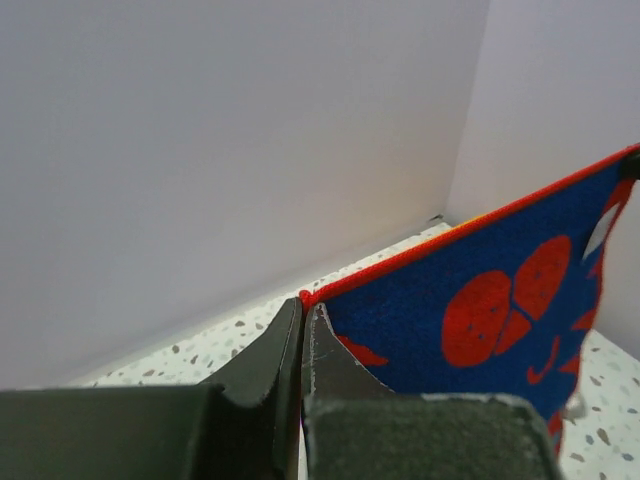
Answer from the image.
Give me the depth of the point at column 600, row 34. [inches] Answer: I'd say 24.9 inches.
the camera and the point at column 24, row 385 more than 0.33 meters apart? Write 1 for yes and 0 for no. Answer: 1
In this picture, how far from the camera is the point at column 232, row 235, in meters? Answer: 0.730 meters from the camera.
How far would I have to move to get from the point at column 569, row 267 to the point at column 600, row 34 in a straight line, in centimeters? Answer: ~60.7 centimeters
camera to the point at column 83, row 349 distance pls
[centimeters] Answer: Its depth is about 69.3 centimeters.
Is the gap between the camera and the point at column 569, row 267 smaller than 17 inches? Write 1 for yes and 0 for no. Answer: 1
